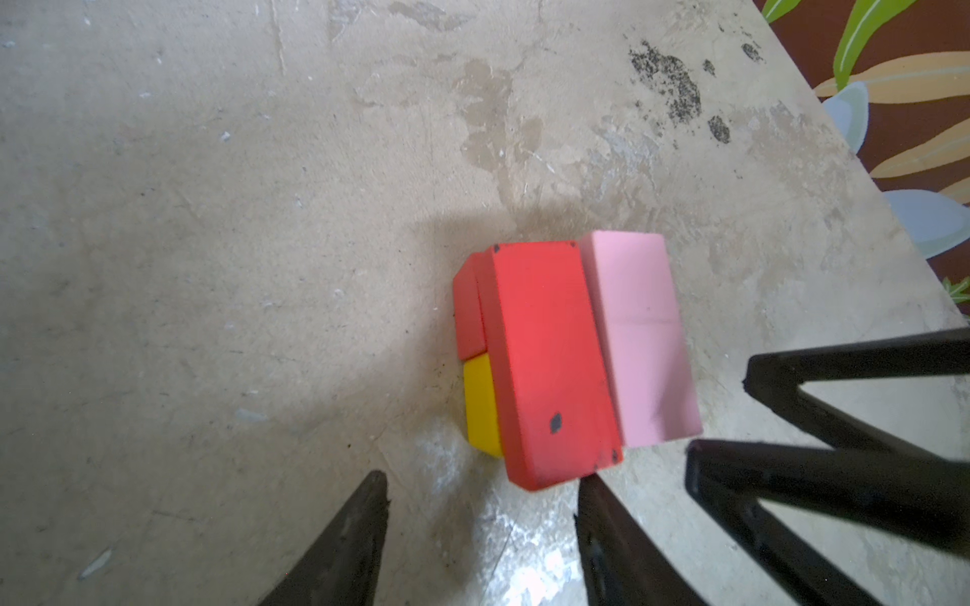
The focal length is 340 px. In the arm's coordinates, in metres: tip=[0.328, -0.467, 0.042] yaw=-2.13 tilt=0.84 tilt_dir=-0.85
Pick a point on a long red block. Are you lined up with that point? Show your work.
Long red block: at (546, 357)
Where the gripper would land if it went straight down: (457, 481)
Gap right in the image ≈ 0.012 m
Gap up in the image ≈ 0.034 m
Image right, in the arm's axes = (cos(yaw), sin(yaw)) = (cos(-2.13), sin(-2.13)) = (-0.531, -0.848)
Image up, in the arm's axes = (-sin(yaw), cos(yaw)) = (0.848, -0.531)
Move = gap right × image right + gap up × image up = 0.012 × (-0.531, -0.848) + 0.034 × (0.848, -0.531) = (0.022, -0.028) m
New position = tip + move = (0.328, -0.467) + (0.022, -0.028) = (0.350, -0.495) m
Length of the move = √(0.022² + (-0.028)²) = 0.036 m
Lined up (within 0.02 m)? 0.036 ≥ 0.02, so no
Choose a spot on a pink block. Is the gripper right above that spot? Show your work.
Pink block: at (640, 342)
Where the gripper would land if it went straight down: (457, 481)
Gap right in the image ≈ 0.044 m
Gap up in the image ≈ 0.039 m
Image right, in the arm's axes = (cos(yaw), sin(yaw)) = (cos(-2.13), sin(-2.13)) = (-0.531, -0.848)
Image up, in the arm's axes = (-sin(yaw), cos(yaw)) = (0.848, -0.531)
Move = gap right × image right + gap up × image up = 0.044 × (-0.531, -0.848) + 0.039 × (0.848, -0.531) = (0.010, -0.058) m
New position = tip + move = (0.328, -0.467) + (0.010, -0.058) = (0.338, -0.525) m
Length of the move = √(0.010² + (-0.058)²) = 0.059 m
Lined up (within 0.02 m)? 0.059 ≥ 0.02, so no
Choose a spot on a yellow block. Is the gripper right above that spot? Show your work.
Yellow block: at (480, 409)
Where the gripper would land if it went straight down: (457, 481)
Gap right in the image ≈ 0.003 m
Gap up in the image ≈ 0.022 m
Image right, in the arm's axes = (cos(yaw), sin(yaw)) = (cos(-2.13), sin(-2.13)) = (-0.531, -0.848)
Image up, in the arm's axes = (-sin(yaw), cos(yaw)) = (0.848, -0.531)
Move = gap right × image right + gap up × image up = 0.003 × (-0.531, -0.848) + 0.022 × (0.848, -0.531) = (0.017, -0.014) m
New position = tip + move = (0.328, -0.467) + (0.017, -0.014) = (0.345, -0.481) m
Length of the move = √(0.017² + (-0.014)²) = 0.022 m
Lined up (within 0.02 m)? 0.022 ≥ 0.02, so no
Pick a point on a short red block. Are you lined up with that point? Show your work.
Short red block: at (468, 309)
Where the gripper would land if it went straight down: (457, 481)
Gap right in the image ≈ -0.002 m
Gap up in the image ≈ 0.052 m
Image right, in the arm's axes = (cos(yaw), sin(yaw)) = (cos(-2.13), sin(-2.13)) = (-0.531, -0.848)
Image up, in the arm's axes = (-sin(yaw), cos(yaw)) = (0.848, -0.531)
Move = gap right × image right + gap up × image up = -0.002 × (-0.531, -0.848) + 0.052 × (0.848, -0.531) = (0.045, -0.026) m
New position = tip + move = (0.328, -0.467) + (0.045, -0.026) = (0.373, -0.493) m
Length of the move = √(0.045² + (-0.026)²) = 0.052 m
Lined up (within 0.02 m)? 0.052 ≥ 0.02, so no
